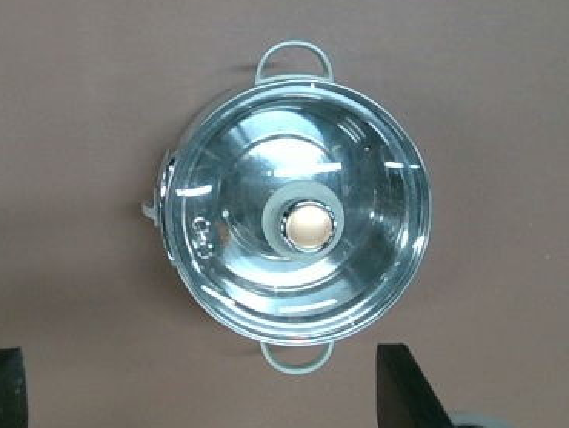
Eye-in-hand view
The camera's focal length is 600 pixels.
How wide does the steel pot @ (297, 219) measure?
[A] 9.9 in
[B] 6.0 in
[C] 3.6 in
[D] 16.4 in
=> A
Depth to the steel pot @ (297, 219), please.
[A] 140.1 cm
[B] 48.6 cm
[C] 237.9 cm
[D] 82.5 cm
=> B
